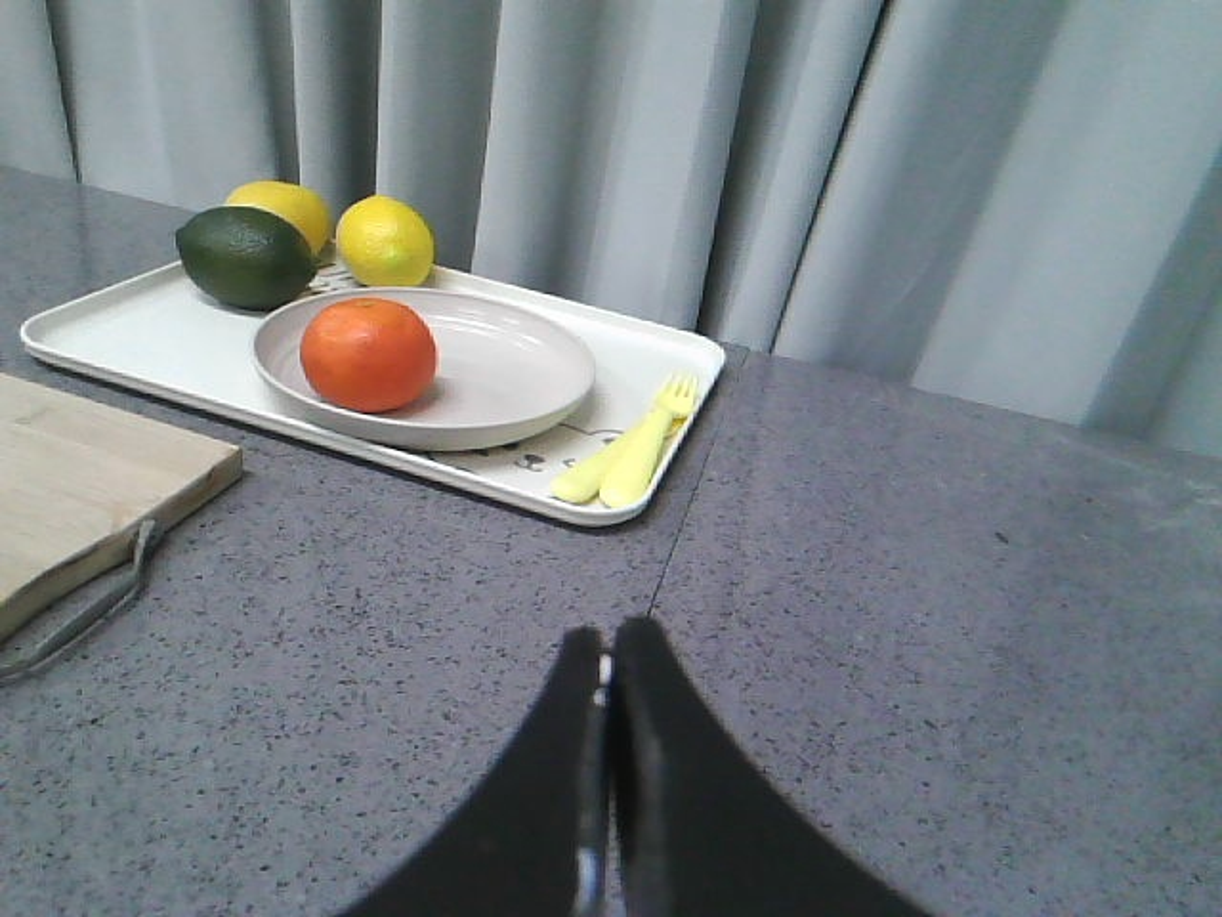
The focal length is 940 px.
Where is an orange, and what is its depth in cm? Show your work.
Pixel: (367, 348)
Opposite edges: (300, 354), (436, 354)
Apparent span = 436 - 300 = 136 px
True span ≈ 7.1 cm
Depth = focal length * true span / apparent span = 940 * 7.1 / 136 = 49.1 cm
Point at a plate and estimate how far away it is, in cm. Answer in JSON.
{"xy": [516, 371], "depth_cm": 61.4}
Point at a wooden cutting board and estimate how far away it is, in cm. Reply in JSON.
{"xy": [90, 469], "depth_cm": 43.2}
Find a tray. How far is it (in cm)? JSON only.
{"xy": [149, 335], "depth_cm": 58.7}
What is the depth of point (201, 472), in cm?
44.0
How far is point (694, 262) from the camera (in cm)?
71.9
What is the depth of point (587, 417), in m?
0.573
